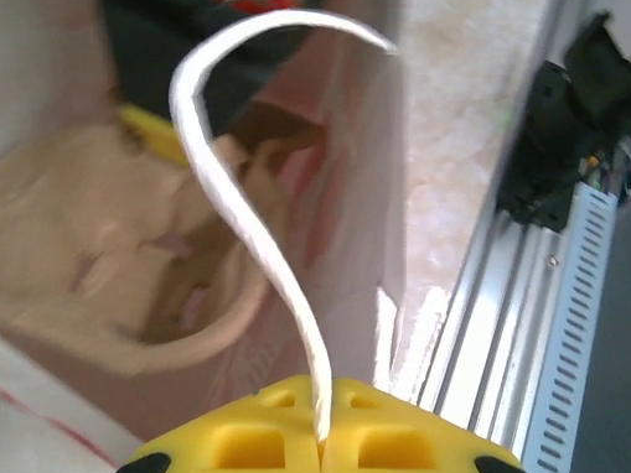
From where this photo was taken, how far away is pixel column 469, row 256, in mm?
The camera is 426 mm from pixel column 469, row 256.
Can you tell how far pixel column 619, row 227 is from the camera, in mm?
Around 474 mm.
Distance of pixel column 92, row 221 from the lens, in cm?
About 19 cm from the camera.
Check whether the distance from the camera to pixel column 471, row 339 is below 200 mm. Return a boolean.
false
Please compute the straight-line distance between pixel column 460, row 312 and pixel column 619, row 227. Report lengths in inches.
approx 8 in
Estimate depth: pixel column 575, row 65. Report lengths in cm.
Pixel column 575, row 65 sits about 39 cm away.
